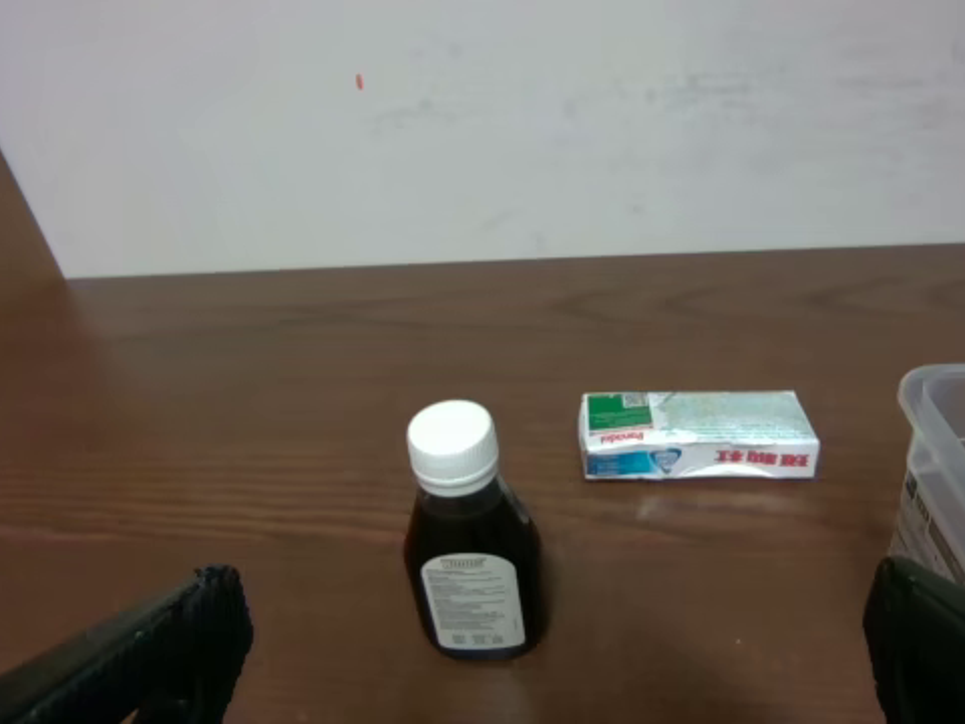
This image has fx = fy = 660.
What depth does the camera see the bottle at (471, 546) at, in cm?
23.2 cm
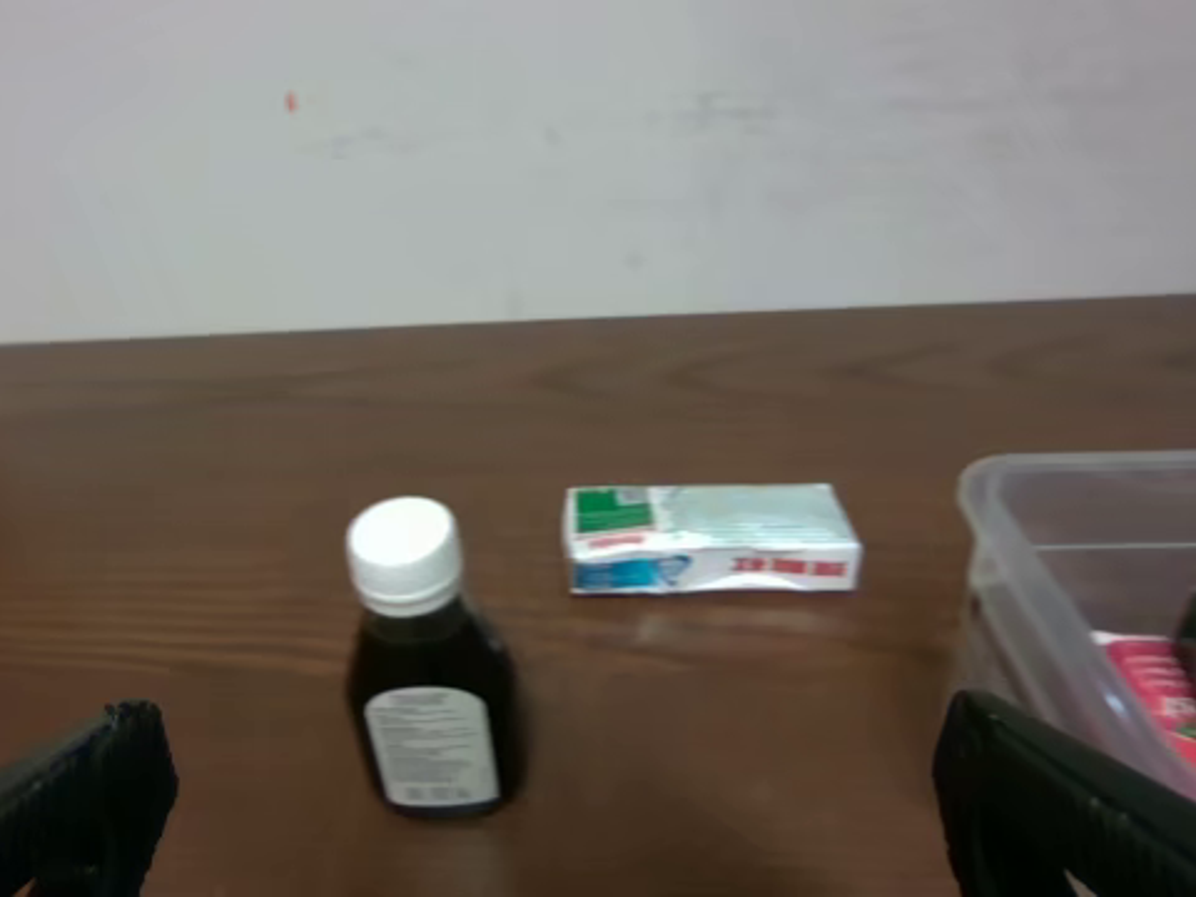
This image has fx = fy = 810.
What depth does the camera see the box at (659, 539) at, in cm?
33.6 cm
